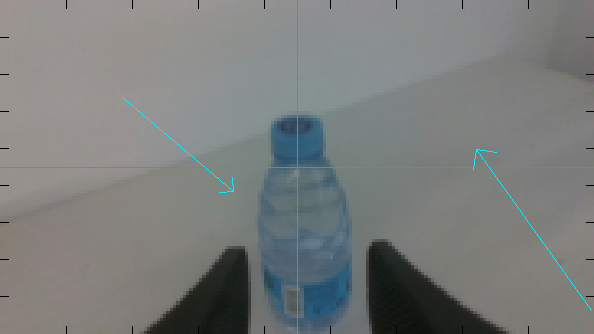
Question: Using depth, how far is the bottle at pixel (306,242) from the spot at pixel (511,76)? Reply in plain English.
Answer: The real-world distance between the bottle at pixel (306,242) and the spot at pixel (511,76) is approximately 61.6 cm.

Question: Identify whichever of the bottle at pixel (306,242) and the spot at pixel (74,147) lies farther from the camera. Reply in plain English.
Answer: Checking the bottle at pixel (306,242) against the spot at pixel (74,147), the farther from the camera turns out to be the spot at pixel (74,147).

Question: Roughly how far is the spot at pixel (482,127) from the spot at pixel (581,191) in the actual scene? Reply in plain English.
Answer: Between the spot at pixel (482,127) and the spot at pixel (581,191), the distance is 16.1 cm.

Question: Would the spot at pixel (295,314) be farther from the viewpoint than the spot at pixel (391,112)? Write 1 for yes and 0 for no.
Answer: 0

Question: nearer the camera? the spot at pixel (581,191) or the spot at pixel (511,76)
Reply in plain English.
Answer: Between the spot at pixel (511,76) and the spot at pixel (581,191), the nearer to the camera turns out to be the spot at pixel (581,191).

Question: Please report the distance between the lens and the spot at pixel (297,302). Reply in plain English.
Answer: The distance between the camera and the spot at pixel (297,302) comes out to 28.7 cm.

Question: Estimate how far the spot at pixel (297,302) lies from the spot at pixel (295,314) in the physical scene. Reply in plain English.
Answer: The distance of the spot at pixel (295,314) from the spot at pixel (297,302) is about 1.4 cm.

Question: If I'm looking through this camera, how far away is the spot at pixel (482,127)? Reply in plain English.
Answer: From the lens, the spot at pixel (482,127) is about 57.8 cm away.

